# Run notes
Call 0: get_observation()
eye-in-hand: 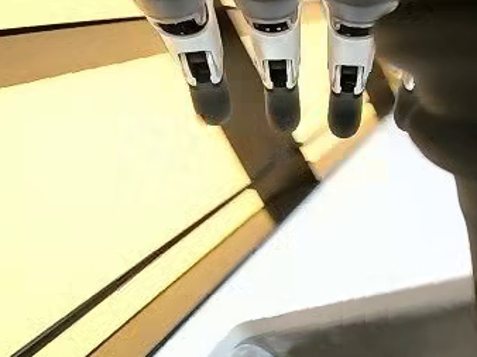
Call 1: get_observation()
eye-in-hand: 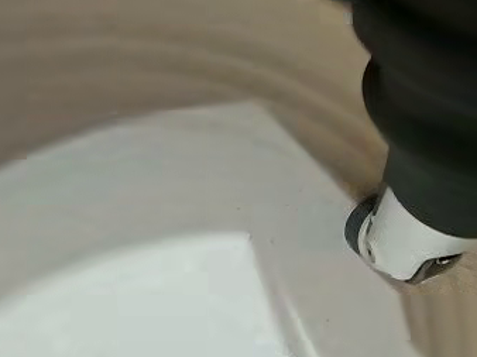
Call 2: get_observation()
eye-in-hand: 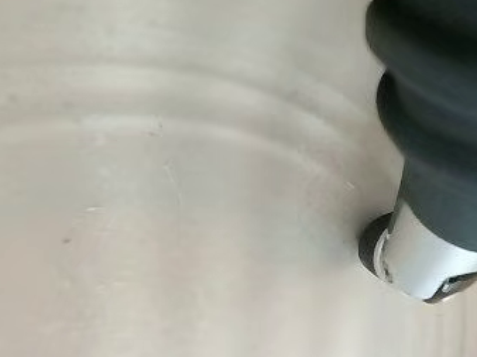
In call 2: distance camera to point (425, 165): 80 mm
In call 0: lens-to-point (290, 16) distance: 149 mm
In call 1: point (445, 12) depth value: 68 mm
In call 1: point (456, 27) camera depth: 68 mm
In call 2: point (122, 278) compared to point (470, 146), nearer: Point (470, 146)
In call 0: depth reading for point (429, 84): 59 mm
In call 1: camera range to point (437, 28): 70 mm
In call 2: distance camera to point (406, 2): 68 mm
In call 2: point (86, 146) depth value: 117 mm
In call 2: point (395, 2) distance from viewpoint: 70 mm
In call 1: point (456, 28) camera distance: 68 mm
